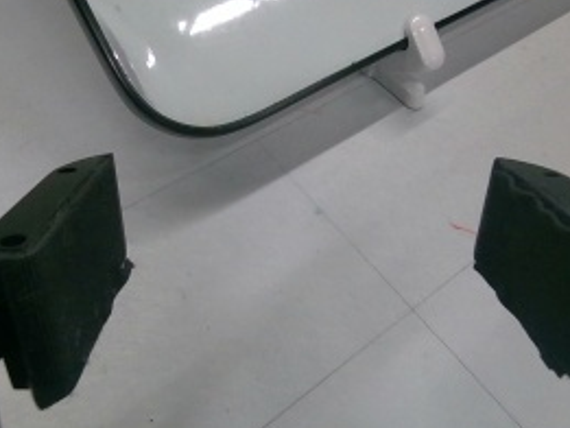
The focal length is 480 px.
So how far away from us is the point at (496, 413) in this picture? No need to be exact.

15 centimetres

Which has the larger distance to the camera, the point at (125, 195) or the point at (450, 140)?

the point at (450, 140)

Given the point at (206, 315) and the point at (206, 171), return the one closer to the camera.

the point at (206, 315)

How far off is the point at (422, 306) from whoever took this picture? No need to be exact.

17 centimetres

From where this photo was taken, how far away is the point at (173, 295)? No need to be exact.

16 centimetres

